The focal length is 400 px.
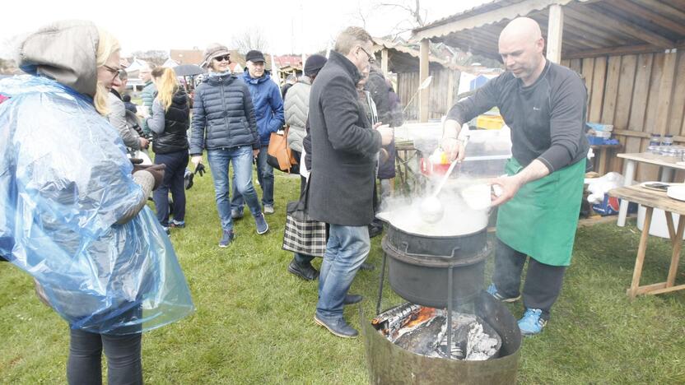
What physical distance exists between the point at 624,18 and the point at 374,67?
3.32 meters

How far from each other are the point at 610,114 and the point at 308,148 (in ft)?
18.4

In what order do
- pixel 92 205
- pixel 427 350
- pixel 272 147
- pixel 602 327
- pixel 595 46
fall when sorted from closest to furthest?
pixel 92 205 → pixel 427 350 → pixel 602 327 → pixel 272 147 → pixel 595 46

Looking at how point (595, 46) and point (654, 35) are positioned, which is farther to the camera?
point (595, 46)

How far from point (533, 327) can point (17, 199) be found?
10.5 feet

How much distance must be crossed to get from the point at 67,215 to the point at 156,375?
1.69 meters

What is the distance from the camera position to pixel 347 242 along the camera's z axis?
284cm

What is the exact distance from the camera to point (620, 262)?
4.18m

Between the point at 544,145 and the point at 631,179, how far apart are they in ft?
11.1

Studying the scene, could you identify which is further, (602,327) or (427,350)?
(602,327)

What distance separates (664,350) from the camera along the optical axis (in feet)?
9.29

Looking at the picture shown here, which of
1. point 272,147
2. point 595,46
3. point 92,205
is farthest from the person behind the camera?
point 595,46

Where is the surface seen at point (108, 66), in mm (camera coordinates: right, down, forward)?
(-985, -532, 1702)

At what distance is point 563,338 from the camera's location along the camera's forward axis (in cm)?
300

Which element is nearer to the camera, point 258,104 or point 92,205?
point 92,205

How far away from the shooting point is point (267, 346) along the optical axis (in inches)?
118

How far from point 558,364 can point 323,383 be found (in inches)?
62.5

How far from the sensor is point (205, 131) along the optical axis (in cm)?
457

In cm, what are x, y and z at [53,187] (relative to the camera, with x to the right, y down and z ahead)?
(-104, -2, 146)

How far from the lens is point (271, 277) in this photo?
3996 millimetres

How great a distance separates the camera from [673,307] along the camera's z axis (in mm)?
3332

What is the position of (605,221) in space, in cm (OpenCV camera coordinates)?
(342, 38, 526)

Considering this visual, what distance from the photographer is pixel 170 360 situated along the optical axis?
2848mm
